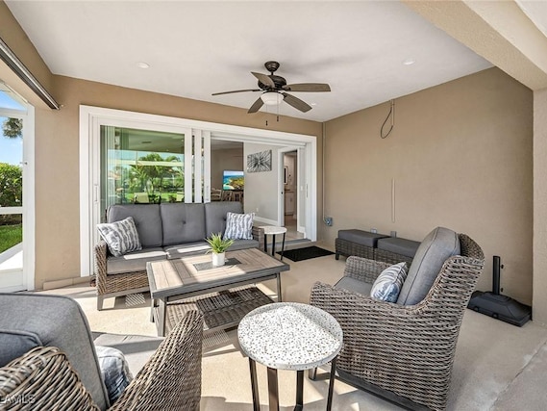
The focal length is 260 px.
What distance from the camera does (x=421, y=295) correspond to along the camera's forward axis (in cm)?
137

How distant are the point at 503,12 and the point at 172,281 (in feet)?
9.57

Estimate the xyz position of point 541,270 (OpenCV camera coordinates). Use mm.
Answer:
(2438, 594, 2306)

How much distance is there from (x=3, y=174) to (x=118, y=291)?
186cm

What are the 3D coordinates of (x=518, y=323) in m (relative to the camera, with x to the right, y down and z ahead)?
(2.20, 1.06, 2.28)

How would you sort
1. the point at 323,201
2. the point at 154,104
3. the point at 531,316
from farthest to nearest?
the point at 323,201
the point at 154,104
the point at 531,316

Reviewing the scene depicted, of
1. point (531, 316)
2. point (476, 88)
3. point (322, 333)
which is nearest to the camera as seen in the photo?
point (322, 333)

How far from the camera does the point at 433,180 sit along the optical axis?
3.52 meters

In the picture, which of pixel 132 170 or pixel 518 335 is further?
pixel 132 170

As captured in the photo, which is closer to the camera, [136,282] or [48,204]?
[136,282]

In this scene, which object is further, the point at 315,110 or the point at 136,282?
the point at 315,110

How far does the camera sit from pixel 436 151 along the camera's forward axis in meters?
3.46

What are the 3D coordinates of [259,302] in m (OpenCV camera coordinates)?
(-0.14, 0.92, 2.43)

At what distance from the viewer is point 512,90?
2.75 metres

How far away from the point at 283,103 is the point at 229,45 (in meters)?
1.79

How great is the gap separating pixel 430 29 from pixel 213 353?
10.4ft

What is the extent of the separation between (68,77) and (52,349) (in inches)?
154

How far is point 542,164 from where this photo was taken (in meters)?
2.28

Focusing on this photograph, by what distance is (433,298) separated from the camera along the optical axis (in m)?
1.24

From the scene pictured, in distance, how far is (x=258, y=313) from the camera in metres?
1.38

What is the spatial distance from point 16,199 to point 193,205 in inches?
76.4

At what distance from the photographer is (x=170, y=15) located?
2.09 metres

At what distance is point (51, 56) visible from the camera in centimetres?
273
